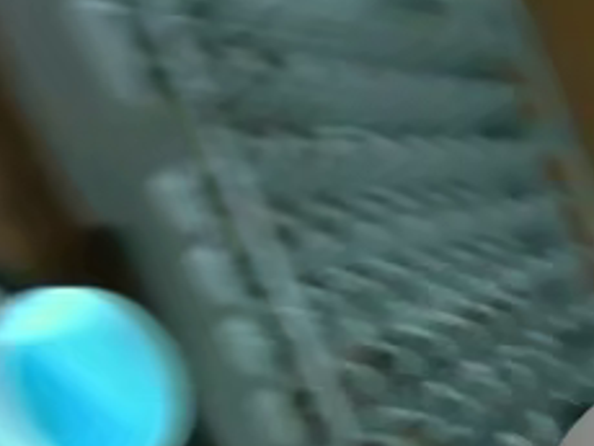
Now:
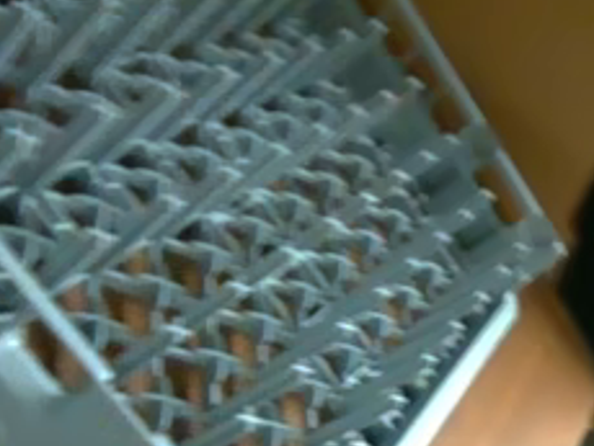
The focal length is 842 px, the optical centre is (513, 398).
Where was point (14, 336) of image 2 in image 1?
[283, 392]
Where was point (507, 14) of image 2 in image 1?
out of view
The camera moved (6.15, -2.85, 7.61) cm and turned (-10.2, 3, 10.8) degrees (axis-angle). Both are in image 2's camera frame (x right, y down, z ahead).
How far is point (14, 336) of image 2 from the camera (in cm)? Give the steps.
Same point in image 1: (283, 392)
Lens distortion: small
Corrected for the turn = (283, 392) rotated by (10.2, -3, -10.8) degrees = (220, 289)
Parallax in x = 220 − 14 = 206 px
Pixels from centre = 220 − 513 = -293 px
Depth = (focal length × move right − pixels from centre × move ahead) / parallax = (842 × 6.15 − (-293) × 7.61) / 206 = (5178.3 − (-2229.73)) / 206 = 7408.03 / 206 = 36.0 cm
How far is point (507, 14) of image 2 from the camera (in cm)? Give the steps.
Same point in image 1: out of view, so can't triangulate
Depth ≈ 71.3 cm
